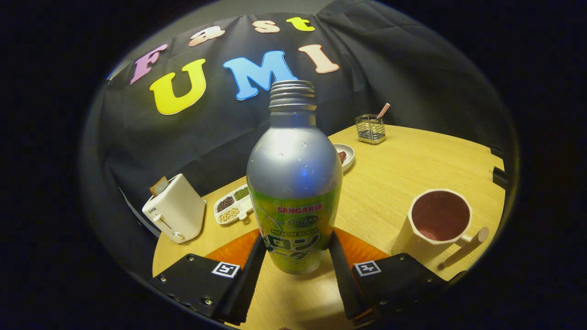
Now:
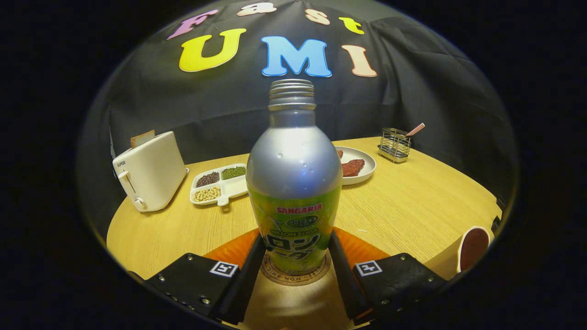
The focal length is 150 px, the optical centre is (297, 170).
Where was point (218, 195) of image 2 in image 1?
[238, 213]
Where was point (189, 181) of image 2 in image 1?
[210, 209]
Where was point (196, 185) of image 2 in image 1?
[217, 210]
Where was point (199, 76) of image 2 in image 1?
[182, 116]
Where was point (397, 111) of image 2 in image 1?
[369, 94]
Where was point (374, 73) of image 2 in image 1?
[336, 66]
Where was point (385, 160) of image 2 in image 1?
[365, 145]
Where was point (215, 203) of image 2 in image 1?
[238, 219]
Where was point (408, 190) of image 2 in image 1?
[388, 167]
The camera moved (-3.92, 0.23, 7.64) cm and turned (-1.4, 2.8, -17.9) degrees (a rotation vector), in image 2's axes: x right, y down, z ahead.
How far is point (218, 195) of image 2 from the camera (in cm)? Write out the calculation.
In image 1: (238, 213)
Lens distortion: too large to triangulate
Depth by eye ≈ 27.5 cm
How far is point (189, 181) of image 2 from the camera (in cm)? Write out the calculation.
In image 1: (210, 209)
Lens distortion: too large to triangulate
Depth by eye ≈ 35.2 cm
